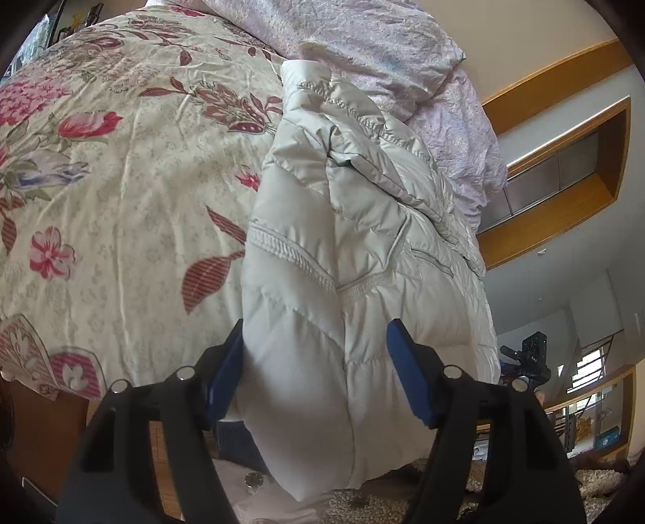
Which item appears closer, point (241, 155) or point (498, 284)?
point (241, 155)

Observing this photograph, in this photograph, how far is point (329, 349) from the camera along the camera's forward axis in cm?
11.5

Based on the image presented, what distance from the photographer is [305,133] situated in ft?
0.642

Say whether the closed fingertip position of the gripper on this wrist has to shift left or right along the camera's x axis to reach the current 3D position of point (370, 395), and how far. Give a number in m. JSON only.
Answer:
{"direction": "right", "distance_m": 0.027}

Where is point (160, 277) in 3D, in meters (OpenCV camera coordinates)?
(-0.077, 0.007, 0.100)

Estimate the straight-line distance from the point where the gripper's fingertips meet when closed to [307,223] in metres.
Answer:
0.060

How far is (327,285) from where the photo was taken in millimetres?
134

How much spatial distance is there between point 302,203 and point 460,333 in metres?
0.213

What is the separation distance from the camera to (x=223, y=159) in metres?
0.154

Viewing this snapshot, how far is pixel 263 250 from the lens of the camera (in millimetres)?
120

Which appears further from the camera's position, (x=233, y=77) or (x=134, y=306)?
(x=233, y=77)

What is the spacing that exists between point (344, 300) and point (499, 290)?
2.592m

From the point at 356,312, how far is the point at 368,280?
0.032 metres

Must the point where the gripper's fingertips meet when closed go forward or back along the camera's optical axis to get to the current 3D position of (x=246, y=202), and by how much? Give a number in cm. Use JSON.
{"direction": "forward", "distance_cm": 2.7}

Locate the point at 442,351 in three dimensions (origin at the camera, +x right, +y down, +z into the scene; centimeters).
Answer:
(11.2, 8.1, 20.0)

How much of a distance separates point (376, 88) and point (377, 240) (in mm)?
403

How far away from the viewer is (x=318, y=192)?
0.173 m

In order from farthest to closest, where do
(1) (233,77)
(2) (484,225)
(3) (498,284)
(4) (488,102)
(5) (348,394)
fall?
(3) (498,284) → (2) (484,225) → (4) (488,102) → (1) (233,77) → (5) (348,394)

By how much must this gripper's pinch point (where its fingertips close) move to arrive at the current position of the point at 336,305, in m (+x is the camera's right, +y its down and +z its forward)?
(0.008, -0.012, 0.002)

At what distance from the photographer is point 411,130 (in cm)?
31.8

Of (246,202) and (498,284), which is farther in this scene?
(498,284)

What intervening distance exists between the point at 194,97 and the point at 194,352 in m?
0.196

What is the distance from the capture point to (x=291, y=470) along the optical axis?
87 millimetres

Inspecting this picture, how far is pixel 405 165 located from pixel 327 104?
119 mm

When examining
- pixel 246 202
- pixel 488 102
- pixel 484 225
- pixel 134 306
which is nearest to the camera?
pixel 134 306

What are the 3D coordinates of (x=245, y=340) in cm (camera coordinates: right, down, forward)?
(-3.3, 3.4, 10.2)

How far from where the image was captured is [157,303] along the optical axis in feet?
0.310
